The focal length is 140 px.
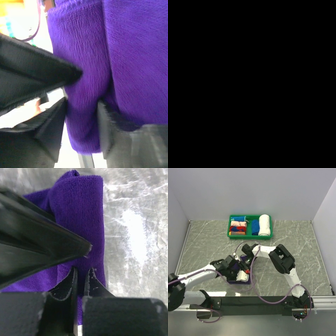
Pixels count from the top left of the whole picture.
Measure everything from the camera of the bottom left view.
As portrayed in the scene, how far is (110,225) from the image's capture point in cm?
16.2

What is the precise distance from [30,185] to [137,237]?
0.139m

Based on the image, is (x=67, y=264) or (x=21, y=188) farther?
(x=21, y=188)

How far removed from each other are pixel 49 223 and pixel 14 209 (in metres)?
0.024

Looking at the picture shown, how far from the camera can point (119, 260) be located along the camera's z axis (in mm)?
173

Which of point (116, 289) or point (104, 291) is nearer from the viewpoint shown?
point (104, 291)

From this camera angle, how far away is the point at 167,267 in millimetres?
167

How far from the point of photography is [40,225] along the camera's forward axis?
3.74 inches

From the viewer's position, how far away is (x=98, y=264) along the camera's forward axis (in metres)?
0.143

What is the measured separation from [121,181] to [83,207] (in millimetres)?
58

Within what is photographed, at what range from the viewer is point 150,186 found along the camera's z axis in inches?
5.62

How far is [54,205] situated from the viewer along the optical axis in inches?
5.28

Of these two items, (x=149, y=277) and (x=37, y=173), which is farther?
(x=149, y=277)

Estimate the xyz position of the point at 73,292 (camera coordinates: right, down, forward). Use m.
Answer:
(-0.006, 0.024, 0.081)

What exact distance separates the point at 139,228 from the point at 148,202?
0.030 meters

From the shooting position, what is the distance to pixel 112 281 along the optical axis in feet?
0.603

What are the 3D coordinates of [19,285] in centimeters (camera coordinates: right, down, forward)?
(-9.0, 4.7, 19.4)

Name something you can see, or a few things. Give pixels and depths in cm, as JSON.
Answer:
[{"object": "purple towel", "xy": [80, 213], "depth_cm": 12.8}]
